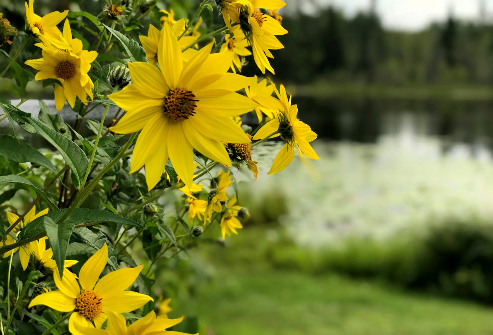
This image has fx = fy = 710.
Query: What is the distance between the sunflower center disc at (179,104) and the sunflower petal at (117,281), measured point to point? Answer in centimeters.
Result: My estimate is 11.1 cm.
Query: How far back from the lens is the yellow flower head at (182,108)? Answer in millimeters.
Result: Close to 367 mm.
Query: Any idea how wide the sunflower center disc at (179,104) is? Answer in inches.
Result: 0.7 in
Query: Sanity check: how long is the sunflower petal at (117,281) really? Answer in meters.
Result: I'd say 0.030 m.
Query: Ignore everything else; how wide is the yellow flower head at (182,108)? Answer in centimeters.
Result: Around 7.3 cm, I'd say.
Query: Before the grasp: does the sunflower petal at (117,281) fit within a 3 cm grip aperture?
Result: yep
